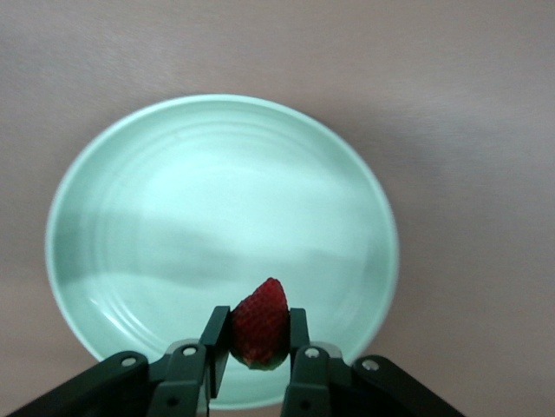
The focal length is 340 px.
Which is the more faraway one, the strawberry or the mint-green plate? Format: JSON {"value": "mint-green plate"}
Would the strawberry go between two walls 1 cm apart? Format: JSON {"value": false}
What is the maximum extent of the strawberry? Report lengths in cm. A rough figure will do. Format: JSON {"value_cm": 4}
